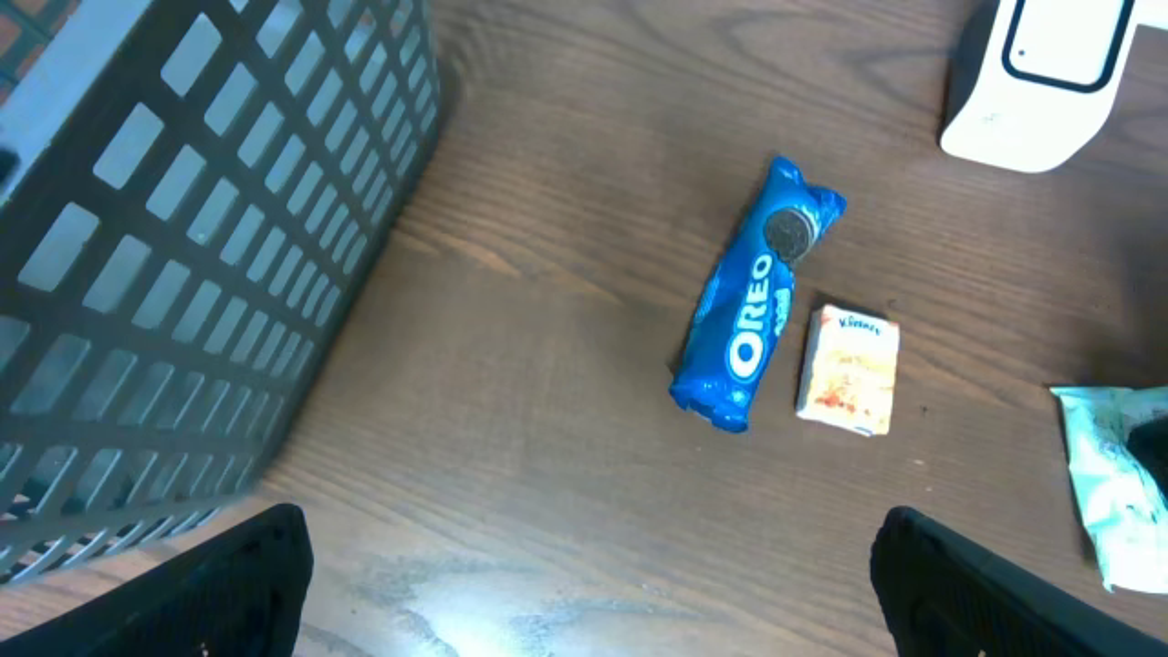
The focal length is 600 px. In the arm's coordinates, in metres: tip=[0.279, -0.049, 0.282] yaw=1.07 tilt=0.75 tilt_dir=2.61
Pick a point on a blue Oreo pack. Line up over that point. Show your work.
Blue Oreo pack: pixel (743, 309)
Where the gripper would land: (569, 515)
Error right in the image ≈ 0.110 m
Error up in the image ≈ 0.130 m
Image right, in the arm's axes = (cos(yaw), sin(yaw)) = (cos(1.07), sin(1.07)) = (0.480, 0.877)
Image up, in the arm's axes = (-sin(yaw), cos(yaw)) = (-0.877, 0.480)
Move = error right · image right + error up · image up = 0.110 · (0.480, 0.877) + 0.130 · (-0.877, 0.480) = (-0.061, 0.159) m
Target = tip + move = (0.279, -0.049) + (-0.061, 0.159) = (0.218, 0.110) m
Distance to move = √((-0.061)² + 0.159²) = 0.170 m
Lined up to begin with (within 0.02 m)? 0.170 ≥ 0.02, so no
